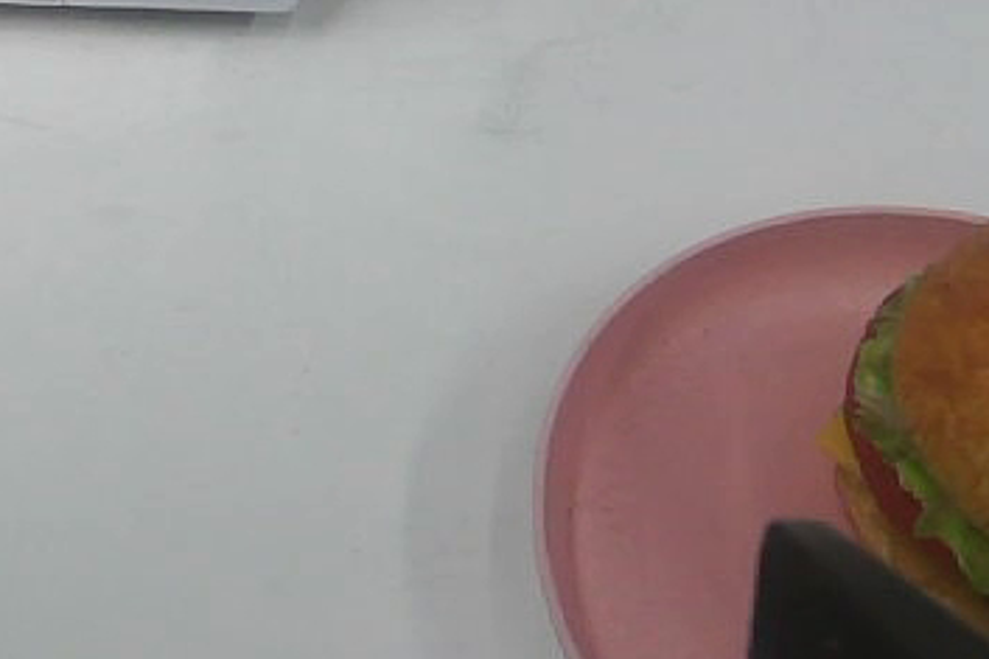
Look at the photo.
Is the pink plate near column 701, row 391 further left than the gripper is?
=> no
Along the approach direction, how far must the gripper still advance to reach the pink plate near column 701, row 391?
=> 25.9cm forward.
